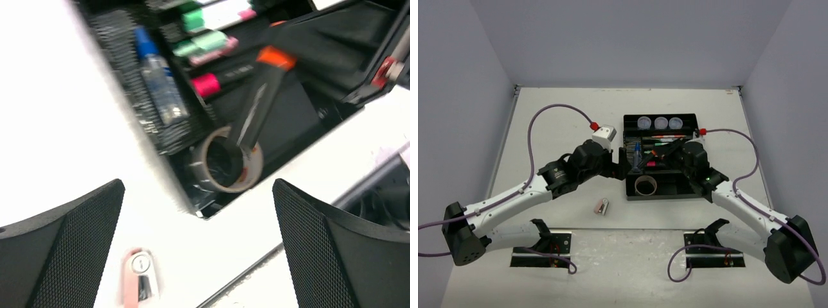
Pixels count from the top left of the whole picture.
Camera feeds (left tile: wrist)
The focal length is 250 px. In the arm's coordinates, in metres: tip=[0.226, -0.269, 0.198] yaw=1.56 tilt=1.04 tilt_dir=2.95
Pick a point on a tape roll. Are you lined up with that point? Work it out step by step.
Tape roll: pixel (218, 186)
Going straight down, the gripper lands at: (156, 198)
Error right in the picture ≈ 0.067 m
Error up in the picture ≈ 0.015 m
Picture right, in the arm's axes = (cos(yaw), sin(yaw)) = (cos(1.56), sin(1.56)) = (0.011, 1.000)
Picture up, in the arm's axes = (-sin(yaw), cos(yaw)) = (-1.000, 0.011)
Move = error right × picture right + error up × picture up = 0.067 × (0.011, 1.000) + 0.015 × (-1.000, 0.011) = (-0.014, 0.067) m
New position = tip + move = (0.226, -0.269) + (-0.014, 0.067) = (0.212, -0.202) m
Distance to move = √((-0.014)² + 0.067²) = 0.068 m
Lined up (within 0.02 m)? 0.068 ≥ 0.02, so no
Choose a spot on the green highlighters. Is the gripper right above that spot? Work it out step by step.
Green highlighters: pixel (208, 44)
Going straight down, the gripper lands at: (156, 198)
Error right in the picture ≈ 0.056 m
Error up in the picture ≈ 0.208 m
Picture right, in the arm's axes = (cos(yaw), sin(yaw)) = (cos(1.56), sin(1.56)) = (0.011, 1.000)
Picture up, in the arm's axes = (-sin(yaw), cos(yaw)) = (-1.000, 0.011)
Move = error right × picture right + error up × picture up = 0.056 × (0.011, 1.000) + 0.208 × (-1.000, 0.011) = (-0.207, 0.058) m
New position = tip + move = (0.226, -0.269) + (-0.207, 0.058) = (0.019, -0.211) m
Distance to move = √((-0.207)² + 0.058²) = 0.215 m
Lined up (within 0.02 m)? 0.215 ≥ 0.02, so no
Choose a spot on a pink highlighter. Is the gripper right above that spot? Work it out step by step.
Pink highlighter: pixel (206, 84)
Going straight down, the gripper lands at: (156, 198)
Error right in the picture ≈ 0.057 m
Error up in the picture ≈ 0.154 m
Picture right, in the arm's axes = (cos(yaw), sin(yaw)) = (cos(1.56), sin(1.56)) = (0.011, 1.000)
Picture up, in the arm's axes = (-sin(yaw), cos(yaw)) = (-1.000, 0.011)
Move = error right × picture right + error up × picture up = 0.057 × (0.011, 1.000) + 0.154 × (-1.000, 0.011) = (-0.153, 0.059) m
New position = tip + move = (0.226, -0.269) + (-0.153, 0.059) = (0.073, -0.210) m
Distance to move = √((-0.153)² + 0.059²) = 0.164 m
Lined up (within 0.02 m)? 0.164 ≥ 0.02, so no
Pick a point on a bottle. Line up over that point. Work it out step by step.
Bottle: pixel (156, 79)
Going straight down, the gripper lands at: (156, 198)
Error right in the picture ≈ -0.011 m
Error up in the picture ≈ 0.145 m
Picture right, in the arm's axes = (cos(yaw), sin(yaw)) = (cos(1.56), sin(1.56)) = (0.011, 1.000)
Picture up, in the arm's axes = (-sin(yaw), cos(yaw)) = (-1.000, 0.011)
Move = error right × picture right + error up × picture up = -0.011 × (0.011, 1.000) + 0.145 × (-1.000, 0.011) = (-0.145, -0.009) m
New position = tip + move = (0.226, -0.269) + (-0.145, -0.009) = (0.081, -0.278) m
Distance to move = √((-0.145)² + (-0.009)²) = 0.145 m
Already lined up (within 0.02 m)? 0.145 ≥ 0.02, so no
